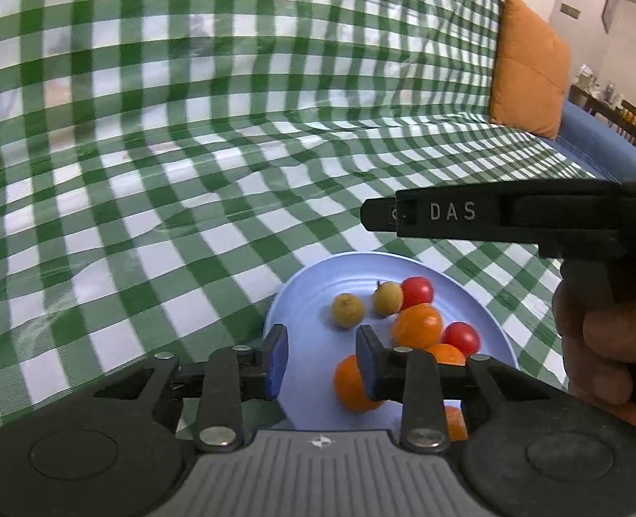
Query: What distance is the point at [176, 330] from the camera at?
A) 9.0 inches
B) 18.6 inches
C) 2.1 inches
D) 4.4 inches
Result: A
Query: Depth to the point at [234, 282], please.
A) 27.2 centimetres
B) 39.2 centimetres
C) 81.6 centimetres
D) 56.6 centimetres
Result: A
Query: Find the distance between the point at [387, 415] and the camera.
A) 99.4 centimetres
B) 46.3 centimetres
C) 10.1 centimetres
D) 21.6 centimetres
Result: D
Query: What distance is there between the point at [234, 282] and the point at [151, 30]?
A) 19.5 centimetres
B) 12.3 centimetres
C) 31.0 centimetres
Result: C
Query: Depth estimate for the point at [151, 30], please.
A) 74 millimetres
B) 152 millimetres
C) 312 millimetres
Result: C
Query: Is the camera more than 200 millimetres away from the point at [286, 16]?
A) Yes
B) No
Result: A
